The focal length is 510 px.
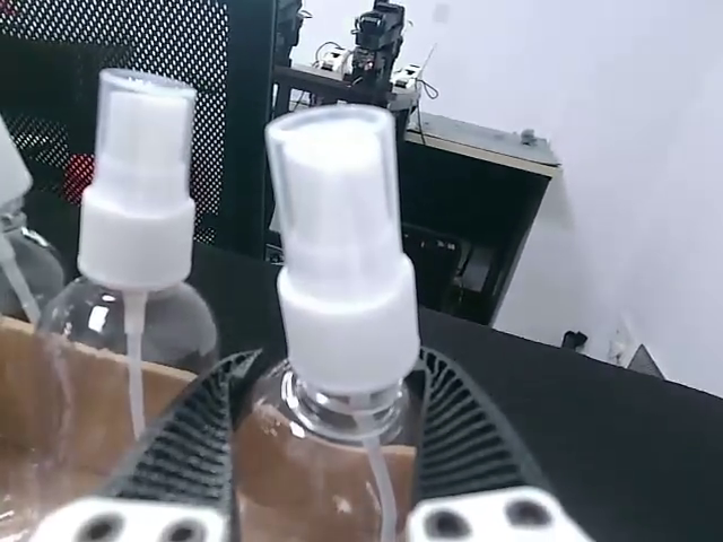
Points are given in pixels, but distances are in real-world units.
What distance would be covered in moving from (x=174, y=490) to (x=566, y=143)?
1592mm

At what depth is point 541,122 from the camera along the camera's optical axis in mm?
1508

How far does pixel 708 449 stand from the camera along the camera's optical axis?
0.243 meters

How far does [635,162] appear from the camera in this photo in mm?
1398

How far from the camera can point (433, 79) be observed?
1.611 m

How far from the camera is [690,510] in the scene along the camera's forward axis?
0.210m

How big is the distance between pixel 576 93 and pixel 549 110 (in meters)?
0.082

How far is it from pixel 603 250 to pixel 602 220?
0.088 metres

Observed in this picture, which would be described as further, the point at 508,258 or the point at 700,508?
the point at 508,258

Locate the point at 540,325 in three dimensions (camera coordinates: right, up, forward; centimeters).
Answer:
(60.8, -19.1, 167.5)

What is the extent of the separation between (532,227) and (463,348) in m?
1.394

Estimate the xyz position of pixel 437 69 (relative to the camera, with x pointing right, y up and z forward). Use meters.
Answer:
(0.260, 0.614, 1.596)

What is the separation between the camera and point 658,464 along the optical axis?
231mm

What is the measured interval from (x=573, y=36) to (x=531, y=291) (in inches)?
29.53

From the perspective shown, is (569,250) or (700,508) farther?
(569,250)

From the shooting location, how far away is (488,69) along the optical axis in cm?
153.2

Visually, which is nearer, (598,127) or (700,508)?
(700,508)

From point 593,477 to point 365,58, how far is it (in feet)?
3.346

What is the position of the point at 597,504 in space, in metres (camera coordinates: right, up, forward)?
(0.098, -0.096, 0.207)

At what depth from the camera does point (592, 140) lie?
4.742 ft

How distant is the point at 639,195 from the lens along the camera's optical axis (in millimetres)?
1411
